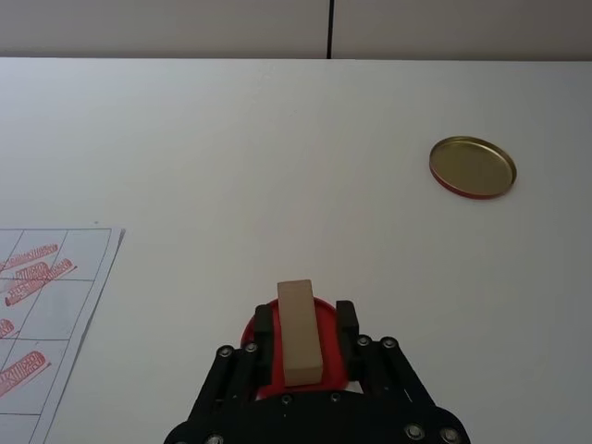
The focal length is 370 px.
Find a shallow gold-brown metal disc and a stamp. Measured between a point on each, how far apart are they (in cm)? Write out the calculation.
Shallow gold-brown metal disc: pixel (473, 167), depth ~ 27.3 cm
Stamp: pixel (298, 331), depth ~ 16.2 cm
Offset in the image plane ~ 16.0 cm
Depth offset = 27.3 - 16.2 = 11.1 cm
Straight-line distance = sqrt(offset in the image plane**2 + depth offset**2) = sqrt(16.0**2 + 11.1**2) = 19.5 cm
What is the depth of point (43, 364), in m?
0.209
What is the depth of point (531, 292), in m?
0.222
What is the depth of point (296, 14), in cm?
33.7
